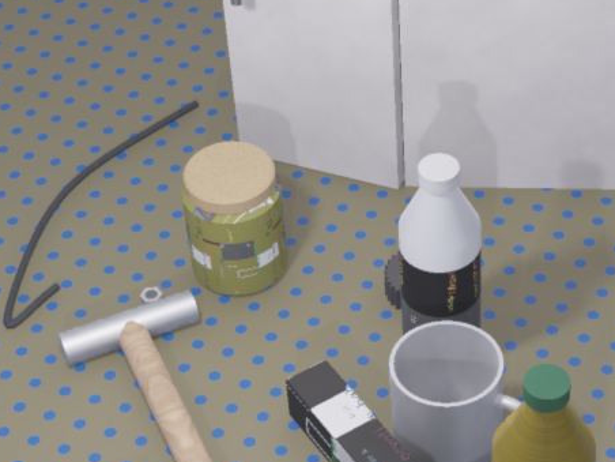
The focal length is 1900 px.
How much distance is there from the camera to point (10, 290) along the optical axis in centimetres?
157.7

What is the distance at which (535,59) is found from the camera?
153.5 cm

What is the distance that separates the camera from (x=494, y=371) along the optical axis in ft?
4.569

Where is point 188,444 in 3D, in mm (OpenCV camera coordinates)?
(-89, 159, 1421)

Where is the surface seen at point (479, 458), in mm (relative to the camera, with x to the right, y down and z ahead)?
(126, 166, 1388)

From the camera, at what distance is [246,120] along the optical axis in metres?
1.655

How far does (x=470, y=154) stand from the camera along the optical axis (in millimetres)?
1613

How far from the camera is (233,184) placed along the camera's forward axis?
4.927ft

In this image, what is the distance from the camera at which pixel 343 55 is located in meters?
1.557

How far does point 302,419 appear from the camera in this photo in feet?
4.736

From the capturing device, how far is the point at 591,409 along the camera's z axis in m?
1.453
